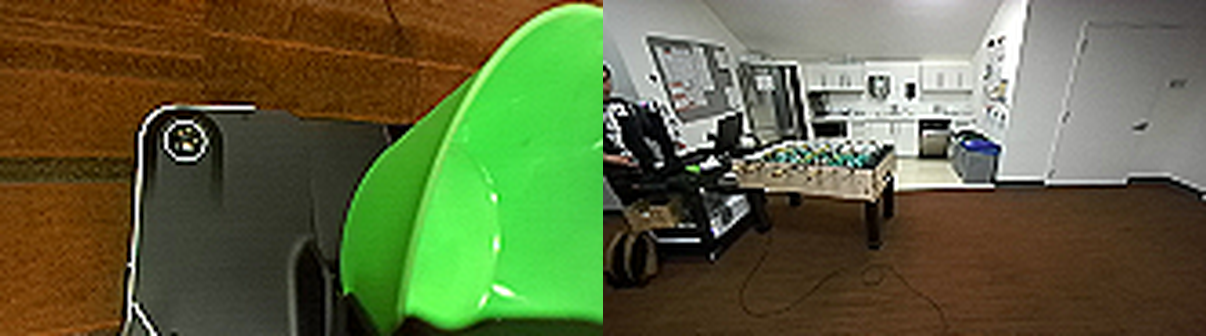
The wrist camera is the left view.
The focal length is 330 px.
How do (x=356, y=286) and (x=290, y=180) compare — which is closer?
(x=356, y=286)

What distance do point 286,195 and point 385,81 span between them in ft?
2.011

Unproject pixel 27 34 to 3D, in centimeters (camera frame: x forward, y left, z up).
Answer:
(64.8, 53.4, 26.1)

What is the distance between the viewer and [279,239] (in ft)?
1.455

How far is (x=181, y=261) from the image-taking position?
1.318 ft

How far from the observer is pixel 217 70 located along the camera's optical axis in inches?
30.25

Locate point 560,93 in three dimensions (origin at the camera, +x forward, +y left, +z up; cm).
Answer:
(14.2, -11.2, 3.2)

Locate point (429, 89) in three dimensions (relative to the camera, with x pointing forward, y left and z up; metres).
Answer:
(0.986, -0.382, 0.235)

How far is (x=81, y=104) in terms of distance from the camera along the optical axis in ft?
2.163

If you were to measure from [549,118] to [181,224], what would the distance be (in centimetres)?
37.8

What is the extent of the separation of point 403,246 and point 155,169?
0.373m

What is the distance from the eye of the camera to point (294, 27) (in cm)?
85.9

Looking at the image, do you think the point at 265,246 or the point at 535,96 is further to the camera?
the point at 265,246

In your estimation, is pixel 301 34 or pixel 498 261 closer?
pixel 498 261

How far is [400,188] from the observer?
11.5 cm

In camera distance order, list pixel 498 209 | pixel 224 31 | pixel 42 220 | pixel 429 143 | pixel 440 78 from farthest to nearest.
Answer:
1. pixel 440 78
2. pixel 224 31
3. pixel 42 220
4. pixel 498 209
5. pixel 429 143

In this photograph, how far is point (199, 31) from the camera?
768 millimetres

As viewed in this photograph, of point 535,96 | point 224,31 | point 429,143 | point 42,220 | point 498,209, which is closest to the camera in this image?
point 429,143

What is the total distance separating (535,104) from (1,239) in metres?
0.772

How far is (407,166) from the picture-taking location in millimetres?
117

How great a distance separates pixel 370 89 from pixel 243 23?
376 millimetres

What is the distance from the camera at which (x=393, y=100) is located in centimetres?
93.6

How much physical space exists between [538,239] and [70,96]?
2.541ft
